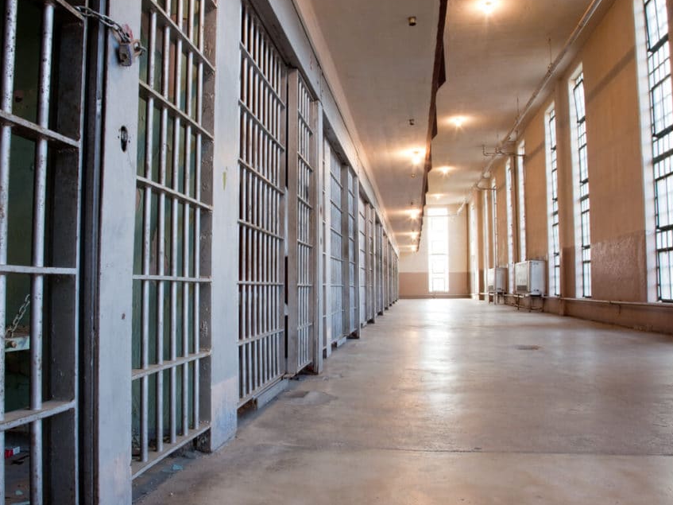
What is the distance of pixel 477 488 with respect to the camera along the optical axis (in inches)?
97.1

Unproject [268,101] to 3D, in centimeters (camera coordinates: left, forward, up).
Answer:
(65, 473, 144)

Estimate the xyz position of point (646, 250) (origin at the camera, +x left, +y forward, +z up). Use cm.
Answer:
(-687, 1131, 5)

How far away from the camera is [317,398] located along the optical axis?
456 centimetres

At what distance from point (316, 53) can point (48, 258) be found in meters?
4.90

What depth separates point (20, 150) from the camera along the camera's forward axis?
304 cm

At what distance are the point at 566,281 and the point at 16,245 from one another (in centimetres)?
1707

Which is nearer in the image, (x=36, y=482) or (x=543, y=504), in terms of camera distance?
(x=36, y=482)

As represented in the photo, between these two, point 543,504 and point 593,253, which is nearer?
point 543,504

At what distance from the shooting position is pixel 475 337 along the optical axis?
10.2 meters

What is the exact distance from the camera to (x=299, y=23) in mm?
5176

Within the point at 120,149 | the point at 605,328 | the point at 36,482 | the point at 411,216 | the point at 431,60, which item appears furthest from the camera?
the point at 411,216

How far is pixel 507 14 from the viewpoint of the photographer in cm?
1238

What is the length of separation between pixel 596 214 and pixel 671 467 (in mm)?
12687

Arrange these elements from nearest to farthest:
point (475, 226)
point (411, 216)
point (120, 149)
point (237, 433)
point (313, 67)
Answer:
point (120, 149) < point (237, 433) < point (313, 67) < point (411, 216) < point (475, 226)

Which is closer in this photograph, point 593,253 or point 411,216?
point 593,253

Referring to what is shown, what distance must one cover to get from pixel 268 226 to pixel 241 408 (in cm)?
164

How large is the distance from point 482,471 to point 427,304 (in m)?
27.2

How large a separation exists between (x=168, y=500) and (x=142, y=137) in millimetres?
1985

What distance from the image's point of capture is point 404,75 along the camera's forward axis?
24.6 feet

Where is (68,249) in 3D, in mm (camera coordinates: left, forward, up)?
(974, 1767, 12)

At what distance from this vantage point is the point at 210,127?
303cm

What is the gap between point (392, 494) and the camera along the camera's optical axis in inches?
94.2
